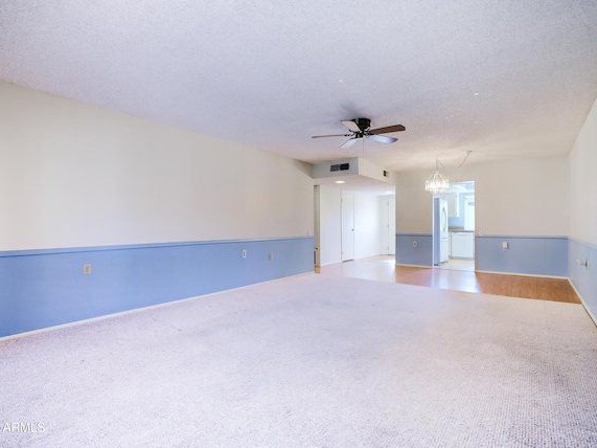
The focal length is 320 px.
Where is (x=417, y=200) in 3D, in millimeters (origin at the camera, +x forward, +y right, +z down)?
(8145, 3102, -610)

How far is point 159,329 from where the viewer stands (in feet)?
11.3

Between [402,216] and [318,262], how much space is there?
2.56 metres

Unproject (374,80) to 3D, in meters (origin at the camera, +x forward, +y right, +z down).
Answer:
(3.02, 0.74, -1.38)

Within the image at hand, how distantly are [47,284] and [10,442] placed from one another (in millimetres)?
2169

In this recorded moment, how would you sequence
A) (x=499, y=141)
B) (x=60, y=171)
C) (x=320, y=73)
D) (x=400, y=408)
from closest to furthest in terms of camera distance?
(x=400, y=408) → (x=320, y=73) → (x=60, y=171) → (x=499, y=141)

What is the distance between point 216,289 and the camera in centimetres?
518

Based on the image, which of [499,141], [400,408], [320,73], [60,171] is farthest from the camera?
[499,141]

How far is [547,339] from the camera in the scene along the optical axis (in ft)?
9.87

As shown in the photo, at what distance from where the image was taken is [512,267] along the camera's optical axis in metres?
6.82

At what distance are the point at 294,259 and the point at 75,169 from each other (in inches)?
167

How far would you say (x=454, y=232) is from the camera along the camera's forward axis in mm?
9667

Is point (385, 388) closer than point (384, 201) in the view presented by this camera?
Yes

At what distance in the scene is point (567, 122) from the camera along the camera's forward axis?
4201 mm

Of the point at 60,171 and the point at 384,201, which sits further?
the point at 384,201

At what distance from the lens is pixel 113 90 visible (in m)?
3.33

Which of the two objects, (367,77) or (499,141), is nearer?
(367,77)

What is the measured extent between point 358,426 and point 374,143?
4.46 meters

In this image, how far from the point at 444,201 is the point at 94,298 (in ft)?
27.9

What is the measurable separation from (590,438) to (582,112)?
151 inches

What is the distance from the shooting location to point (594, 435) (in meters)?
1.64

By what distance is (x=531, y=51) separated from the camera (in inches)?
98.3

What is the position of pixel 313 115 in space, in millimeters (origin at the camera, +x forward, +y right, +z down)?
(4009, 190, -1374)
